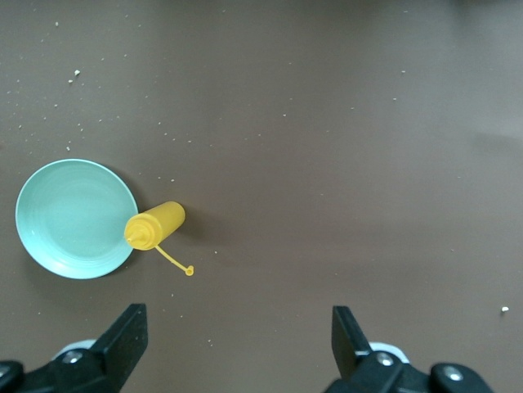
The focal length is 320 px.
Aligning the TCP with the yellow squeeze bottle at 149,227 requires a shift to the left.
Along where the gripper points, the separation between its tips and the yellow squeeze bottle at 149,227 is 23 cm.
